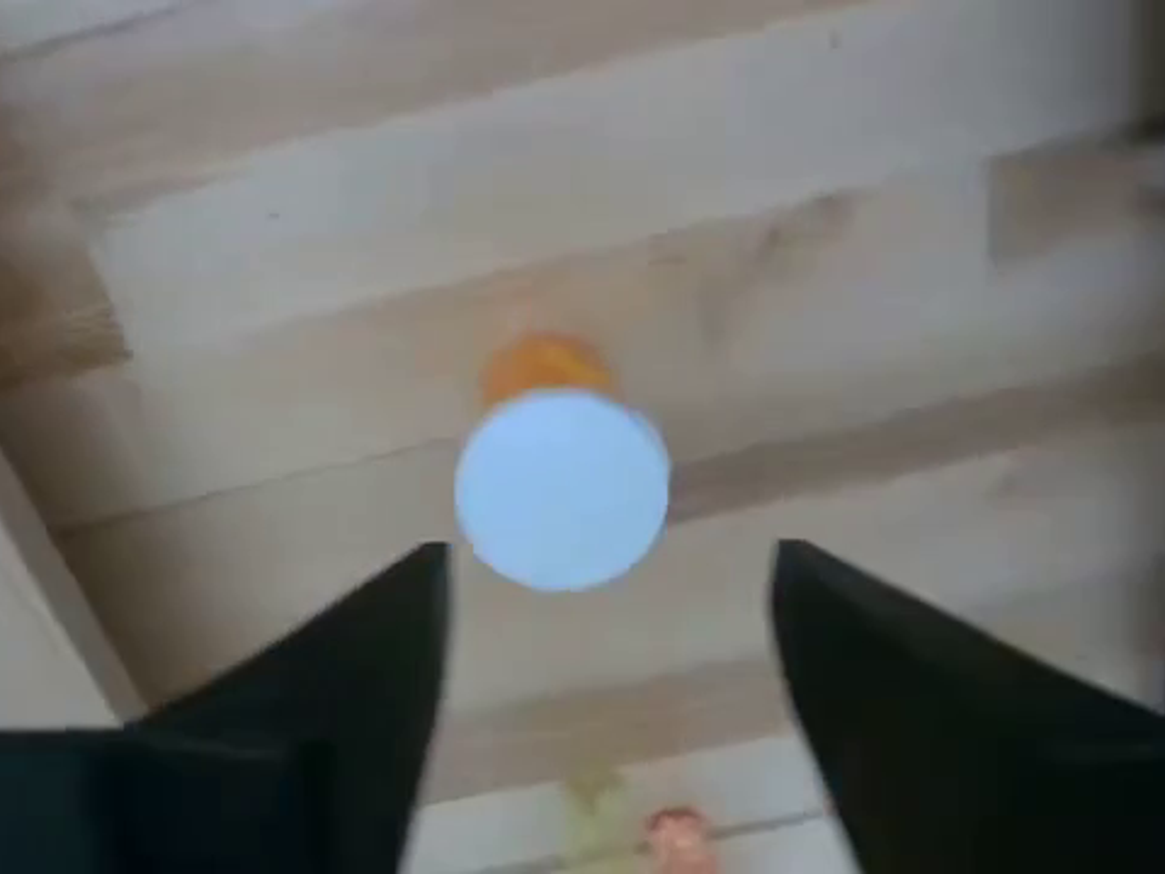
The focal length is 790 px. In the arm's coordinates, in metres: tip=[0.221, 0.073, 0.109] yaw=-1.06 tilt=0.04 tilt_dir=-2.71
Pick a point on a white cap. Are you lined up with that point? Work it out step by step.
White cap: pixel (566, 464)
Where the gripper would land: (590, 424)
Offset right in the picture ≈ -0.005 m
Offset up in the picture ≈ -0.009 m
Picture right, in the arm's axes = (cos(yaw), sin(yaw)) = (cos(-1.06), sin(-1.06)) = (0.489, -0.872)
Picture up, in the arm's axes = (-sin(yaw), cos(yaw)) = (0.872, 0.489)
Move = offset right × picture right + offset up × picture up = -0.005 × (0.489, -0.872) + (-0.009) × (0.872, 0.489) = (-0.010, 0.000) m
Target = tip + move = (0.221, 0.073) + (-0.010, 0.000) = (0.211, 0.073) m
Distance to move = √((-0.010)² + 0.000²) = 0.010 m
Lined up (within 0.02 m)? 0.010 < 0.02, so yes
